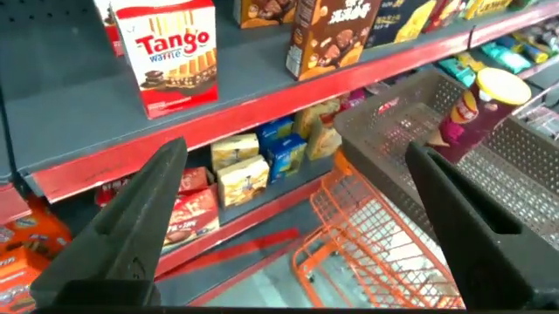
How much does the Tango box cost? Can't tell from the photo.
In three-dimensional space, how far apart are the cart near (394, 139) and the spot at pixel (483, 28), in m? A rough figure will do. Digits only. 0.38
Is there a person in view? No, there is no person in view.
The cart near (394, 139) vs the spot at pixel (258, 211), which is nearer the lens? cart near (394, 139)
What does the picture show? A two-fingered gripper points toward store shelves of packaged snacks, with an orange wire cart and a grey basket nearby.
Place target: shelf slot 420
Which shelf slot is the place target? Slot 420
